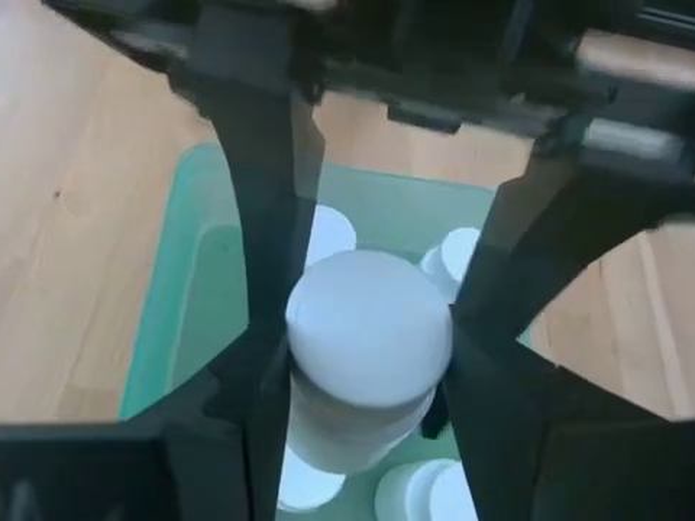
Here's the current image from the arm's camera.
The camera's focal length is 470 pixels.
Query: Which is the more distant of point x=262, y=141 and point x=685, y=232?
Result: point x=685, y=232
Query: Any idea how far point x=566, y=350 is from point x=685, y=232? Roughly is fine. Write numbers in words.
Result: fifteen centimetres
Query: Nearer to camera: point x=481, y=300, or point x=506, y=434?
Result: point x=506, y=434
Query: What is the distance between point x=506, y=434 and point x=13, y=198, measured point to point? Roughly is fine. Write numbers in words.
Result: twenty-nine centimetres
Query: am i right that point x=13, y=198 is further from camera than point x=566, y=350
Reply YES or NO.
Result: NO
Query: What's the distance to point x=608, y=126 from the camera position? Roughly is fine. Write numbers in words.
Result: nine centimetres
